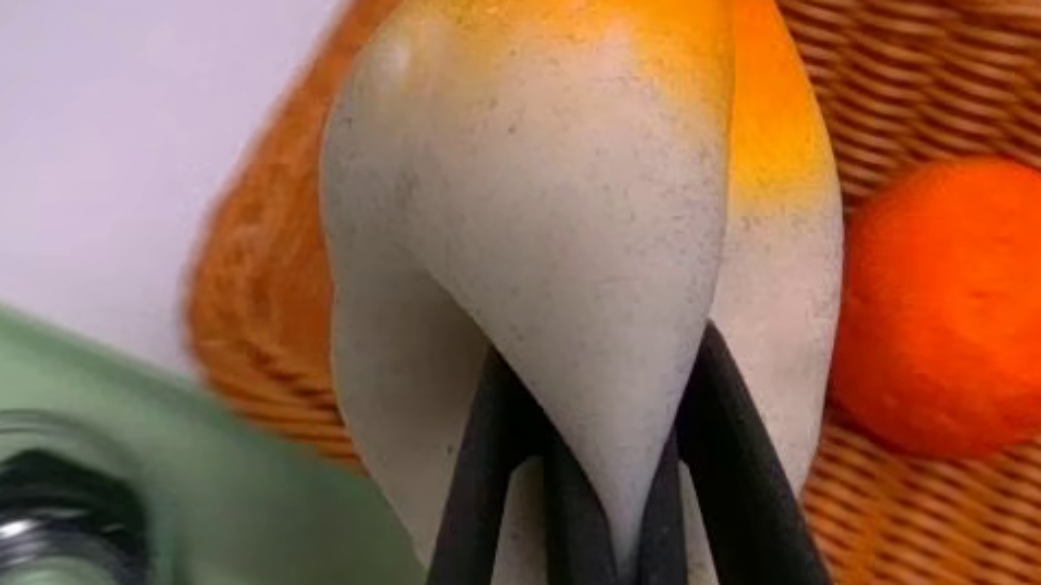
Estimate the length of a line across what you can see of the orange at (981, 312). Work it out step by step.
Real size ≈ 7.5 cm
Edges: (963, 459), (1000, 157)
Apparent size = √((1000 - 963)² + (459 - 157)²) = 304 px
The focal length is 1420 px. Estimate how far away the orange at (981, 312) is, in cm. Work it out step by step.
Depth = focal length · real size / apparent size = 1420 · 7.5 / 304 = 35.0 cm
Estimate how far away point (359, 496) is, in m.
0.39
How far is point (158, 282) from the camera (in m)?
0.42
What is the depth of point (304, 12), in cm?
47.9
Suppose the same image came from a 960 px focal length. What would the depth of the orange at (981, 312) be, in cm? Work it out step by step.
Depth = focal length · real size / apparent size = 960 · 7.5 / 304 = 23.7 cm
